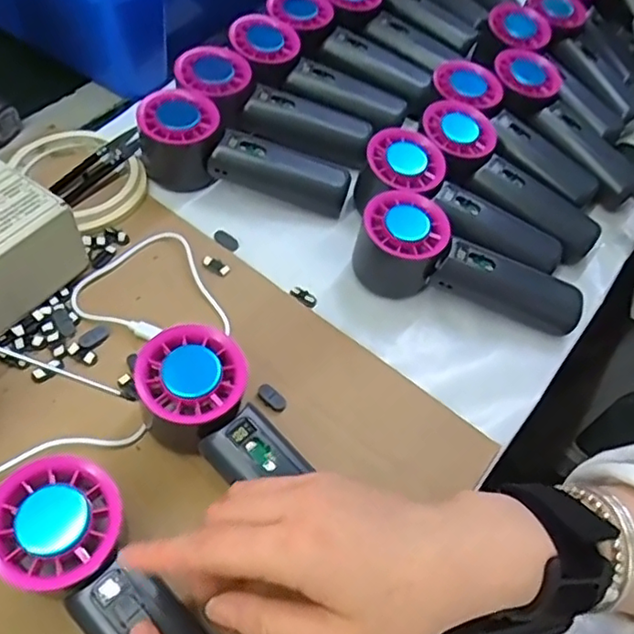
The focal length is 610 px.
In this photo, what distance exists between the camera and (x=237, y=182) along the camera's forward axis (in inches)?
17.28

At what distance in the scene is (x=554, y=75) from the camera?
508 millimetres

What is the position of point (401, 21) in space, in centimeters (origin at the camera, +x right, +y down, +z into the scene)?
(7.7, -27.0, 56.0)

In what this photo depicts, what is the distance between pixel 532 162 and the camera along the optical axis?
1.584 feet

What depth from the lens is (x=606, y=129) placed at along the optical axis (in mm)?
514

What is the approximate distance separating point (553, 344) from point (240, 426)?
22.7 cm

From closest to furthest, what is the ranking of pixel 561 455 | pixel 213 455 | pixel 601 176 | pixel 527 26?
1. pixel 213 455
2. pixel 601 176
3. pixel 527 26
4. pixel 561 455

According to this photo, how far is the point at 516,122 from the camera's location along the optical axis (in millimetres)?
486

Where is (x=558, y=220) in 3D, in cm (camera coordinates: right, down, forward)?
(17.6, -7.0, 44.6)

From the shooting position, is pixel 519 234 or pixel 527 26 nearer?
pixel 519 234

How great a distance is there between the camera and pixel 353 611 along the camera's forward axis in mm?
238

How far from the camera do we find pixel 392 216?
16.80 inches

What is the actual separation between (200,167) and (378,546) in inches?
11.68

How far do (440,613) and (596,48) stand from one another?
52.3 centimetres

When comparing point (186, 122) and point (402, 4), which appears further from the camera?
point (402, 4)

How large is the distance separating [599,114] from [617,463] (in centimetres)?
33.7

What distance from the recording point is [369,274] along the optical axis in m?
0.433

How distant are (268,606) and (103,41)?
1.423ft

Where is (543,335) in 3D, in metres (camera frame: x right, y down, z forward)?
(0.155, 0.013, 0.419)

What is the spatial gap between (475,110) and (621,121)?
0.144 m

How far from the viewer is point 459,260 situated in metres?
0.406

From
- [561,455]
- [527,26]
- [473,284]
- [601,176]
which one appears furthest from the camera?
[561,455]

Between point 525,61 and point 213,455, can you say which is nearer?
point 213,455
